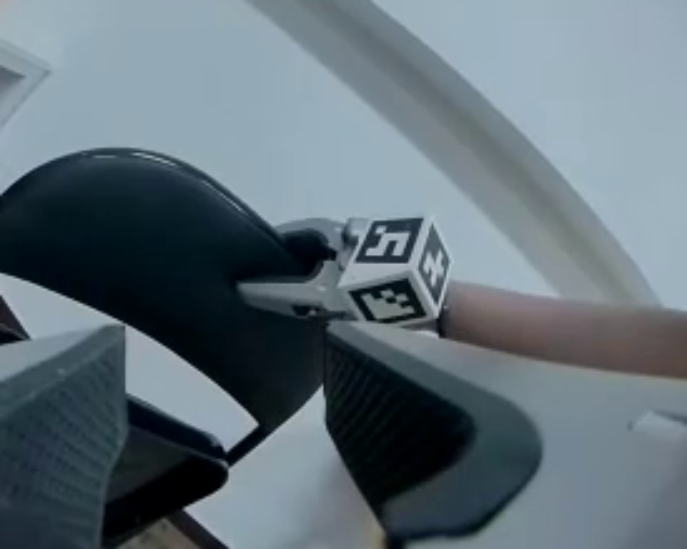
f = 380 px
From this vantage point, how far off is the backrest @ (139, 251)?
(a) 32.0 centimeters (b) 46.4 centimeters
a
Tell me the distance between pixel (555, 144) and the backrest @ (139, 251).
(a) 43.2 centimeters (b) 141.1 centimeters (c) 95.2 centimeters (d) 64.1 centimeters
c
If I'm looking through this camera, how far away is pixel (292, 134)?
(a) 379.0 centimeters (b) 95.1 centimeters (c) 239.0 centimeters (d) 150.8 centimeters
b
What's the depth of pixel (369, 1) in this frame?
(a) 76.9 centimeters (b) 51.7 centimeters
a
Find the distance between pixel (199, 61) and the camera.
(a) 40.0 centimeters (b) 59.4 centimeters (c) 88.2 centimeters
c
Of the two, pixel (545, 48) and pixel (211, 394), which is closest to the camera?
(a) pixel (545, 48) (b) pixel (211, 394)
a
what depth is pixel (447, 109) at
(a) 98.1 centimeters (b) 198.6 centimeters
a
